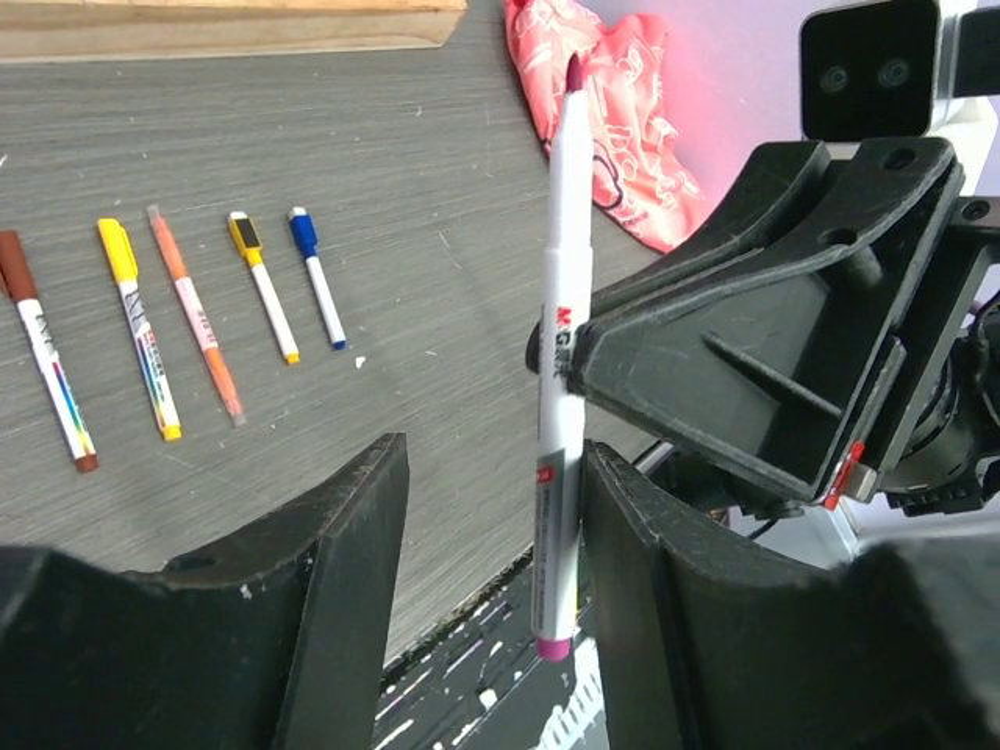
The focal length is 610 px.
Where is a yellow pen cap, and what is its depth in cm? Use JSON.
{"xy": [113, 233], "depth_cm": 36.8}
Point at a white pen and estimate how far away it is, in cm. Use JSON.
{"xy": [300, 222], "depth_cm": 44.8}
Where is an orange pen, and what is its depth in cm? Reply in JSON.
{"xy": [164, 238], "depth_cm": 38.9}
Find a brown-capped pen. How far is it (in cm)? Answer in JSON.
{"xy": [16, 274], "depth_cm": 33.1}
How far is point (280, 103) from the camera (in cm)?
48.5
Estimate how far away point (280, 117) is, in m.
0.481
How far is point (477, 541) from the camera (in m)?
0.468
